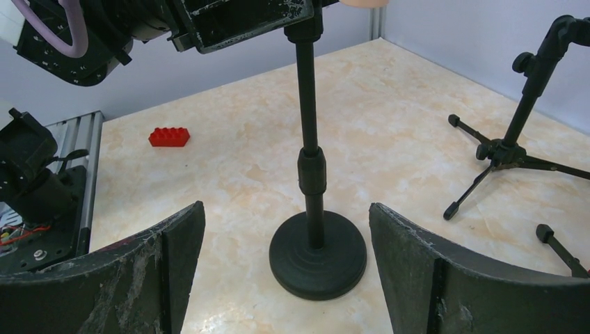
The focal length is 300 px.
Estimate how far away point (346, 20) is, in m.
0.78
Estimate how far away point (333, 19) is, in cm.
76.5
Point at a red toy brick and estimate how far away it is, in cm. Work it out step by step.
Pixel: (168, 137)
Edges: (149, 137), (189, 137)
Span in the image = 189 − 149 = 40 px
True span ≈ 6.9 cm
Depth = focal length × true span / span in the image = 300 × 6.9 / 40 = 51.8 cm
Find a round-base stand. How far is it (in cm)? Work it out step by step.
Pixel: (318, 274)
Edges: (269, 255), (366, 255)
Span in the image = 366 − 269 = 97 px
True span ≈ 10.6 cm
Depth = focal length × true span / span in the image = 300 × 10.6 / 97 = 32.8 cm
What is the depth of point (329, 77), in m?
0.66
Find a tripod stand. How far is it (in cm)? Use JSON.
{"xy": [506, 156], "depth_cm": 37.5}
